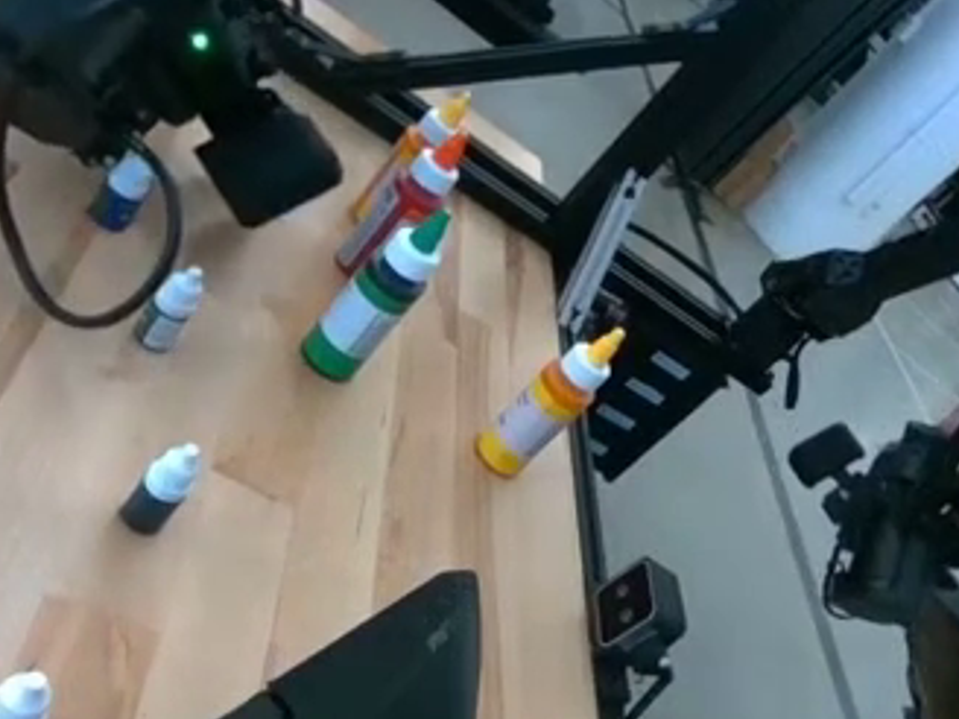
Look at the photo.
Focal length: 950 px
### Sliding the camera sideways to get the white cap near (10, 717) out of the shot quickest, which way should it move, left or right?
right

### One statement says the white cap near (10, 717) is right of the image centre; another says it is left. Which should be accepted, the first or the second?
the second

